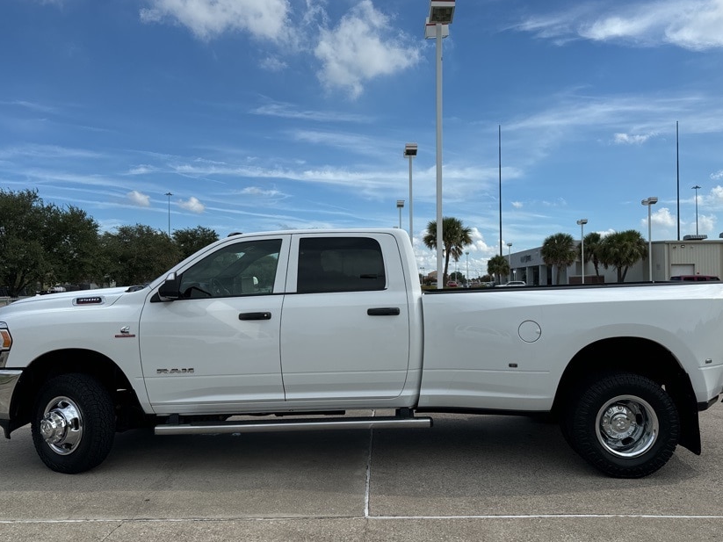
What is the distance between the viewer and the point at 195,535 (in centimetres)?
394

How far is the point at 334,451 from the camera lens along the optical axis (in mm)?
5770

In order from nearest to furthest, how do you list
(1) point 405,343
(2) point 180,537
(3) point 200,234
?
(2) point 180,537 < (1) point 405,343 < (3) point 200,234

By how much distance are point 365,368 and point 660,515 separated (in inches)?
90.3

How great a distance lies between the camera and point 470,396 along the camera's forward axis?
16.3ft

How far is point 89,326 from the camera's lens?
505 centimetres

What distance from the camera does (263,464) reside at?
541 cm

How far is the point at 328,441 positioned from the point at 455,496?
188 centimetres

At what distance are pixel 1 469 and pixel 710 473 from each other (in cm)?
592

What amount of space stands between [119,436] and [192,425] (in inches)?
76.1

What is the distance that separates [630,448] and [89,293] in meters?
4.64

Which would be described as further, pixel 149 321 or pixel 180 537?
pixel 149 321

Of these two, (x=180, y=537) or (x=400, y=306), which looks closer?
(x=180, y=537)

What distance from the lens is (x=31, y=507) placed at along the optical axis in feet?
14.7

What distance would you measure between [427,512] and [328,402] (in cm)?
122

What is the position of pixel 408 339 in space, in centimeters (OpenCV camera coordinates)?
(37, 54, 495)

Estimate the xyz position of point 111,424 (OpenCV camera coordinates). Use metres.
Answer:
(-2.03, 1.25, 5.12)

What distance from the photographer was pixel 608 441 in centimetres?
486

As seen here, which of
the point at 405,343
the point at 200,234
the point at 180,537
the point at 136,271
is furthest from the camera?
the point at 200,234

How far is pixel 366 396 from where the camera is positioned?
5.03m

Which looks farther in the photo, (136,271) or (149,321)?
(136,271)

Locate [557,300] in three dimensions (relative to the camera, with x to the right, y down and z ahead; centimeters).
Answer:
(152, 23, 482)

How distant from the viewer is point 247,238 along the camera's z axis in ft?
17.4
